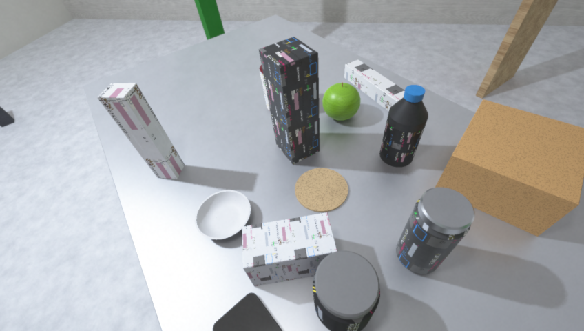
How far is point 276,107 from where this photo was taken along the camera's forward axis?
483mm

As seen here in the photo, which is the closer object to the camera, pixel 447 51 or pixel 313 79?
pixel 313 79

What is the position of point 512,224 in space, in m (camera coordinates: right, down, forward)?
(0.347, 0.093, 0.427)

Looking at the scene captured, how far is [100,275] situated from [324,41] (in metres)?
1.271

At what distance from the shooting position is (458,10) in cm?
221.3

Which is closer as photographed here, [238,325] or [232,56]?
[238,325]

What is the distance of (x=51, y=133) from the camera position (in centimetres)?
179.5

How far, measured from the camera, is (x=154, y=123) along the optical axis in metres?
0.477

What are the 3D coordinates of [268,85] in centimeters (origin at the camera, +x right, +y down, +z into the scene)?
(-4.1, -13.8, 47.0)

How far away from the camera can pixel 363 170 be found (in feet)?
1.727

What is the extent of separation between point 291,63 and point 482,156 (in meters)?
0.318

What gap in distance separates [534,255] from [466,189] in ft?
0.410

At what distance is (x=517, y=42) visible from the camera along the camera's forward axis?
142.4 cm

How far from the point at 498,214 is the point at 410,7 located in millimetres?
2416

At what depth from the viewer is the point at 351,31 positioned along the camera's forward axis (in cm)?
237.4

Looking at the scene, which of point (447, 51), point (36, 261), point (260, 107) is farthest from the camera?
point (447, 51)

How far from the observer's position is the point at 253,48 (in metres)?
0.902
